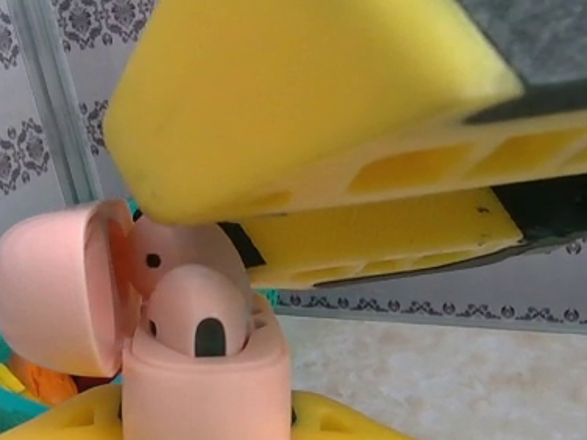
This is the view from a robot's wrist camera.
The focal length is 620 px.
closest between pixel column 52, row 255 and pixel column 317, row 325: Pixel column 52, row 255
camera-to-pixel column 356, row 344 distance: 0.622 m
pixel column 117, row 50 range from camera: 0.692 m
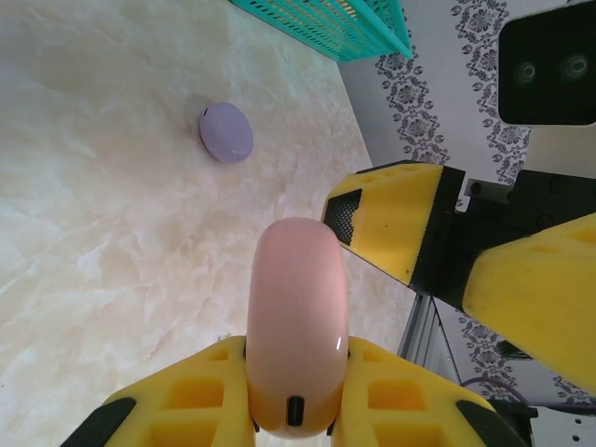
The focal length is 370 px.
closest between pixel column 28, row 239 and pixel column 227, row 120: Pixel column 28, row 239
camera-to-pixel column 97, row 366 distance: 0.182 m
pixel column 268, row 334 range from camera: 0.068 m
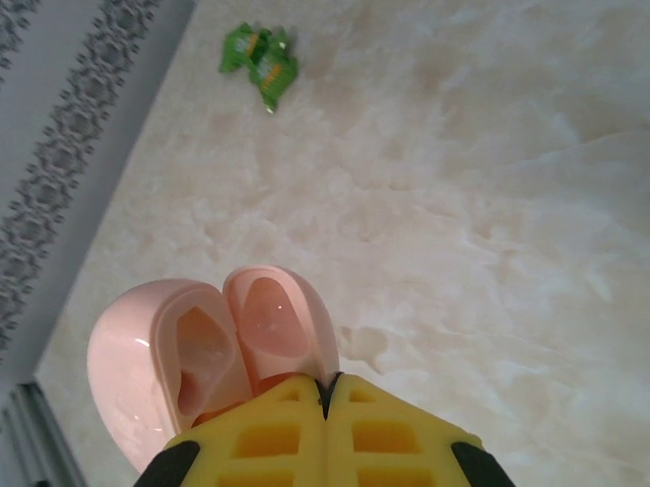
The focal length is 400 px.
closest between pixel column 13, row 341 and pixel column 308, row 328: Pixel column 308, row 328
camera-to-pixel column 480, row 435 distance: 0.216 m
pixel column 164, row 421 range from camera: 0.073 m
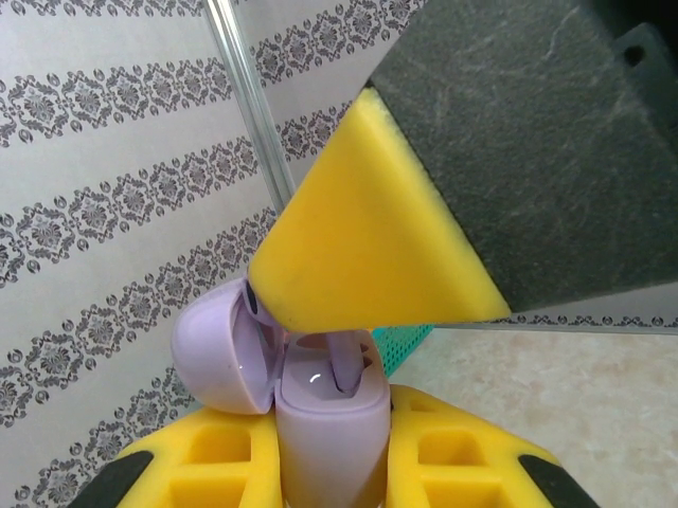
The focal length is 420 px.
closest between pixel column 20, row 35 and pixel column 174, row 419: Pixel column 20, row 35
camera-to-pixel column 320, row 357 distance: 0.078 m
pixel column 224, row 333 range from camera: 0.066 m
